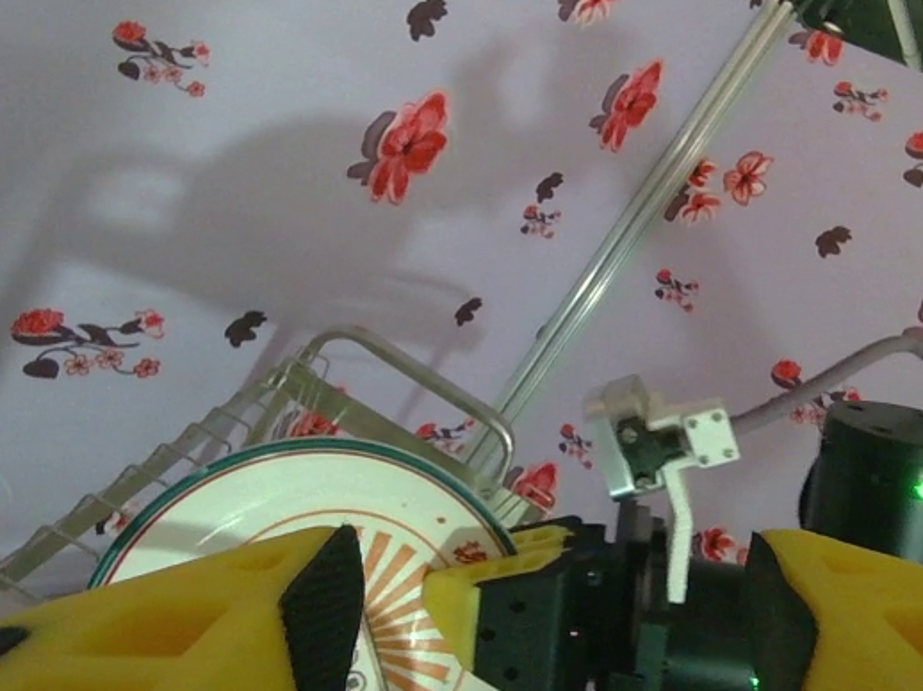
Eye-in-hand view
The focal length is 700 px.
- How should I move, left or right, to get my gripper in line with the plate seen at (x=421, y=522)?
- left
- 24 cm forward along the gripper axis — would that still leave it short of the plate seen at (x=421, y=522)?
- nope
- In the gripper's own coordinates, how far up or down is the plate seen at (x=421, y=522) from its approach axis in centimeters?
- down by 15 cm
